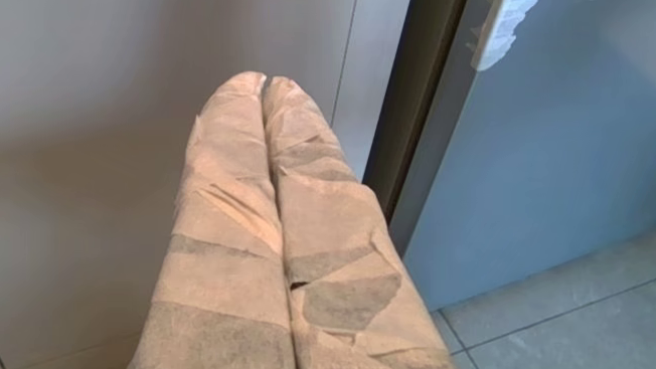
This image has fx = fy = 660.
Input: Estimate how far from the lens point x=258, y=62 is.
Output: 66.3 cm or so.
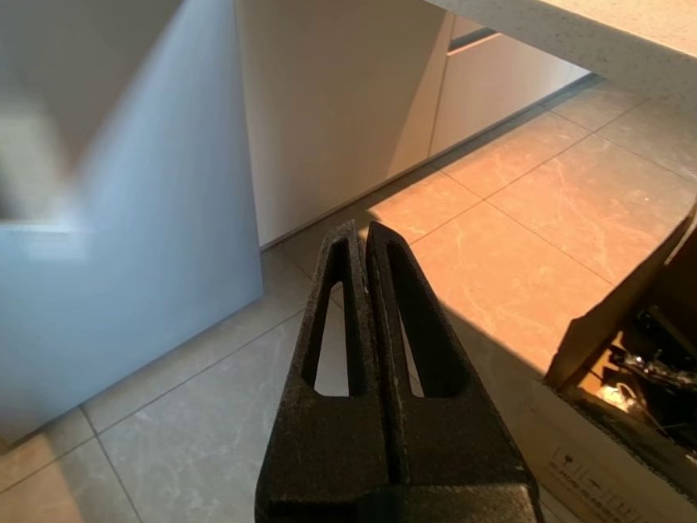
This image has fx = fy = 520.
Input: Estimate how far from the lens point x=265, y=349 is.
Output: 117.0 cm or so.
